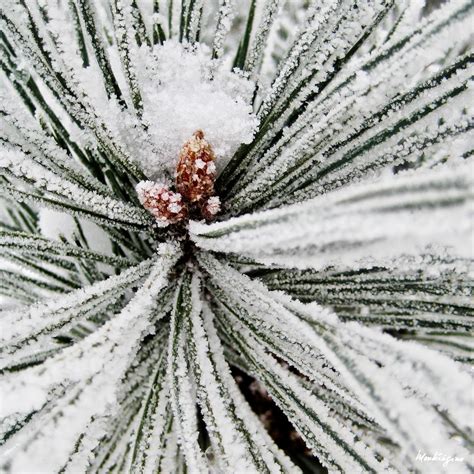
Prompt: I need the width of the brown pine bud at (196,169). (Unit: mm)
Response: About 8 mm

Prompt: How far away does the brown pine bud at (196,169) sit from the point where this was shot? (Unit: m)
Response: About 0.178 m

